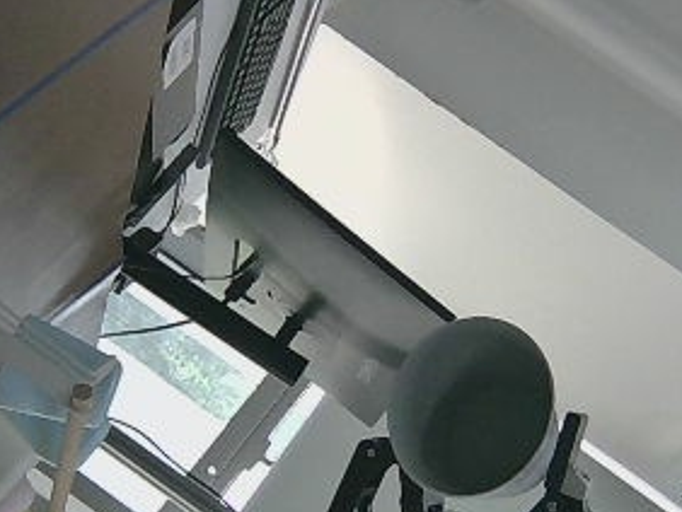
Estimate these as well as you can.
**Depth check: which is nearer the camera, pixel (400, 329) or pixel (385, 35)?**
pixel (400, 329)

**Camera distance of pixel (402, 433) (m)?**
0.56

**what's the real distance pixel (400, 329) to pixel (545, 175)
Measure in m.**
1.37

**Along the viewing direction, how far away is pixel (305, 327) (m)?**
1.42

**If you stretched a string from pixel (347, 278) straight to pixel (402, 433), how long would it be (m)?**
0.67

